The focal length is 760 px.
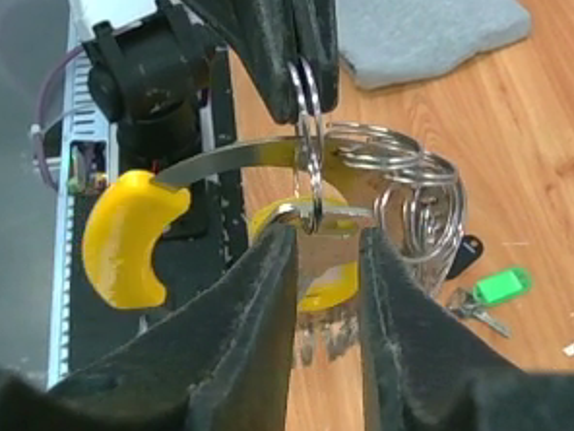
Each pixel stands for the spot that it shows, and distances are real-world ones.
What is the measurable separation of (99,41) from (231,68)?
0.208 meters

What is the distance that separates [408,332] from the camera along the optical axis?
0.092 metres

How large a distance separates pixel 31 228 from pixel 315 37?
52.2 centimetres

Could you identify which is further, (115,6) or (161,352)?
(115,6)

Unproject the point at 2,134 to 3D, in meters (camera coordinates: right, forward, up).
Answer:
(-0.245, 0.674, 0.071)

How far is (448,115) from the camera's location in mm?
672

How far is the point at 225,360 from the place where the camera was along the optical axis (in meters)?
0.085

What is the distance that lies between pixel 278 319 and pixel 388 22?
633 mm

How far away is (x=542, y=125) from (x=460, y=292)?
19.2cm

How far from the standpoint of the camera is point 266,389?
0.100 m

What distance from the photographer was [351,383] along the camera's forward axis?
546mm

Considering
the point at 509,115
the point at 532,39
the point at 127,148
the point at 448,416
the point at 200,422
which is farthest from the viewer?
the point at 532,39

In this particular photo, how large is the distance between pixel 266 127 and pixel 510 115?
0.222 m

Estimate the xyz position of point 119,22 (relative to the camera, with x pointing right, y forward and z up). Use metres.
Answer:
(-0.115, 0.522, 0.133)

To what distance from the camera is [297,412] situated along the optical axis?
21.15 inches

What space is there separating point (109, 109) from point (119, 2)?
0.078 m

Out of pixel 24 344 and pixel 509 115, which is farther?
pixel 509 115

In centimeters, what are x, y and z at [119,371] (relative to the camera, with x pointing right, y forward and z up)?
(-1.7, 8.1, -1.6)

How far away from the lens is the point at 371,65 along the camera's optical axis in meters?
0.676

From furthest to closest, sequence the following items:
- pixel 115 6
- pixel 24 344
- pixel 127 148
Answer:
pixel 127 148 → pixel 24 344 → pixel 115 6

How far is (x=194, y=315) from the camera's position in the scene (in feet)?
0.327

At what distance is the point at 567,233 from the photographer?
1.981ft

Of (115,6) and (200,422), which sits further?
(115,6)
